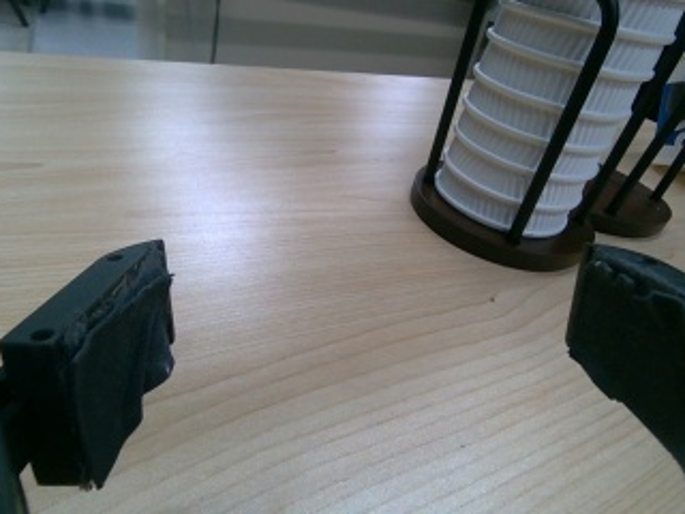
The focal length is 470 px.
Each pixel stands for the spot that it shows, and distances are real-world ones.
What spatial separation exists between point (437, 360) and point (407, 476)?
0.052 metres

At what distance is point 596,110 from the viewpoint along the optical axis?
213mm

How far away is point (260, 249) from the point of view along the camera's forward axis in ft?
0.702

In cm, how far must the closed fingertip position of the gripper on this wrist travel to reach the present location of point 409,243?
13.5

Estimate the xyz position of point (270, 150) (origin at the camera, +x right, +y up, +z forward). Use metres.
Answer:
(-0.047, 0.069, 0.301)

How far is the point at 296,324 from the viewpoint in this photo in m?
0.180

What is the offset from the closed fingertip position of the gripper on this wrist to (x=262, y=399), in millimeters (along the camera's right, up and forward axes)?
(-31, -38, 35)

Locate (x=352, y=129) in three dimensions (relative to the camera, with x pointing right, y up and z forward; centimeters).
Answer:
(0.7, 9.9, 36.3)

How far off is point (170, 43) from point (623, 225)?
1399 millimetres

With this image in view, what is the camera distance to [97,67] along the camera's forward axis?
364 mm

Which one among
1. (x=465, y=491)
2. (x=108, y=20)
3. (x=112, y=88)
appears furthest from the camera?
(x=108, y=20)

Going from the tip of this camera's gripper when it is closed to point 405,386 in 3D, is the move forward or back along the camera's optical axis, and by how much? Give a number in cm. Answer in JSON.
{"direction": "forward", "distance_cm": 5.2}

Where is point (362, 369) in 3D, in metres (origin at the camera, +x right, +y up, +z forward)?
(0.007, -0.041, 0.168)

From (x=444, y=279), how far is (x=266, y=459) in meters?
0.125

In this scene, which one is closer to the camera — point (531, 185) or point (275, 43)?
point (531, 185)

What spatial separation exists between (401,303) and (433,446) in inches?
2.70

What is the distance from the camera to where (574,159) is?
22.8cm

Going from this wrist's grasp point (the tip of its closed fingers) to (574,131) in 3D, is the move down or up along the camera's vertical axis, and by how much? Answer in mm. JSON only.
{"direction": "up", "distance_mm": 65}

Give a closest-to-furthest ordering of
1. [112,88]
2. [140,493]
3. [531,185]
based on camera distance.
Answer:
[140,493] → [531,185] → [112,88]

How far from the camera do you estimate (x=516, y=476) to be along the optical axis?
14.6 cm

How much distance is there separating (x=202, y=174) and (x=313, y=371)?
0.146 metres

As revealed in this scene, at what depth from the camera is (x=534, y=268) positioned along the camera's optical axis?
0.805 feet

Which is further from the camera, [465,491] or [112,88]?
[112,88]

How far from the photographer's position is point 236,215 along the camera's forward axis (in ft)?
0.763

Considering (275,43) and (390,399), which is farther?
(275,43)

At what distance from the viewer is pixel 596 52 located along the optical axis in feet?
0.617

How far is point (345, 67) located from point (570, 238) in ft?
5.133
